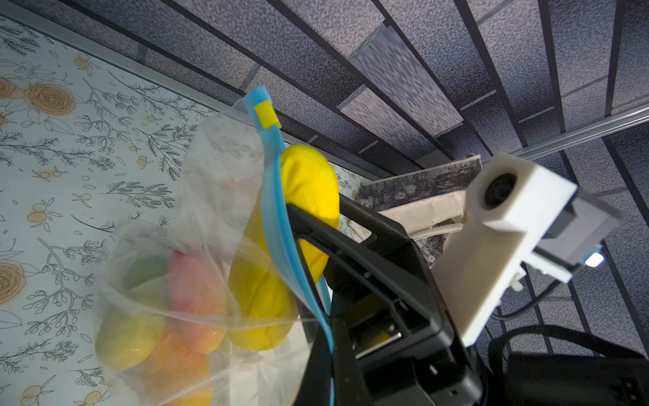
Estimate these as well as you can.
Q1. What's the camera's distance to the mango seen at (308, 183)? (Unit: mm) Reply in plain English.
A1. The depth of the mango seen at (308, 183) is 115 mm.

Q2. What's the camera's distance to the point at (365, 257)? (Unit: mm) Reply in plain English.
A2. The depth of the point at (365, 257) is 99 mm.

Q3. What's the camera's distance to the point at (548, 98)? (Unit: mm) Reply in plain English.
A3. The depth of the point at (548, 98) is 528 mm.

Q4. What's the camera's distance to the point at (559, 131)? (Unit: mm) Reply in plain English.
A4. The depth of the point at (559, 131) is 648 mm.

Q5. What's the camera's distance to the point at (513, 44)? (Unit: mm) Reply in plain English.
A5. The depth of the point at (513, 44) is 404 mm.

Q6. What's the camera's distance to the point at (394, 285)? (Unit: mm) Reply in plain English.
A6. The depth of the point at (394, 285) is 96 mm.

